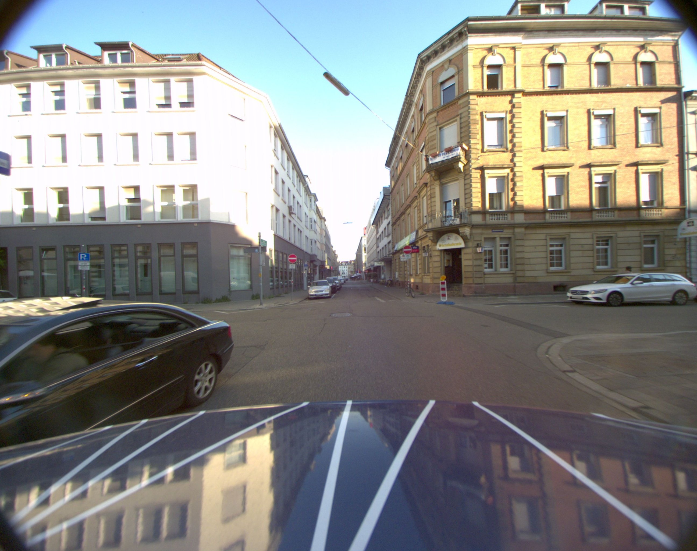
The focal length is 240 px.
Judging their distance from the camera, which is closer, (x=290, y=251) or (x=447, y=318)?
(x=447, y=318)

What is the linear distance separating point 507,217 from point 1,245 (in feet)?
103

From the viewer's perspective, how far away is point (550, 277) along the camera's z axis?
50.0 ft

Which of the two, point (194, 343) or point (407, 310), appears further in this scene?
point (407, 310)

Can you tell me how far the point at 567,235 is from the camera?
49.8 feet

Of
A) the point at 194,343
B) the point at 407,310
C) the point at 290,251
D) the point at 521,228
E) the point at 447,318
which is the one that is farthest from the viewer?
the point at 290,251

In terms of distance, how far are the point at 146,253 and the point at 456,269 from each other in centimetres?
2155

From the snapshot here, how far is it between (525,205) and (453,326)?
12.2 metres

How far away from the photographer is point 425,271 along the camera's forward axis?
19.6 meters

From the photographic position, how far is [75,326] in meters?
2.12

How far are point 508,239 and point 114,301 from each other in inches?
984

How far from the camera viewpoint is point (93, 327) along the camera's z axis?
2123 mm

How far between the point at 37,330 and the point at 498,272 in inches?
697

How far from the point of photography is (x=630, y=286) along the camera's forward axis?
10685 mm

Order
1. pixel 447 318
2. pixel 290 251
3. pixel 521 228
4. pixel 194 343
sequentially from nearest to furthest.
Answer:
1. pixel 194 343
2. pixel 447 318
3. pixel 521 228
4. pixel 290 251

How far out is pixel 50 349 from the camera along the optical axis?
180cm

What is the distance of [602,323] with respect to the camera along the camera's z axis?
7932 millimetres

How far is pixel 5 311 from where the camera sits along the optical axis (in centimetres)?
1173

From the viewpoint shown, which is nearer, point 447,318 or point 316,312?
point 447,318

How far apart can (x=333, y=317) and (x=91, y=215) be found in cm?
1742

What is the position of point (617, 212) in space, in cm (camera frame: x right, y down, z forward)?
(1657, -405, 1514)

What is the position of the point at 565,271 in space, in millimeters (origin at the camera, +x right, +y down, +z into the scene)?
(13361, -400, 15157)

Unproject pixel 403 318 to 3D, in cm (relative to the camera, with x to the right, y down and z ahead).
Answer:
(198, 150, 906)
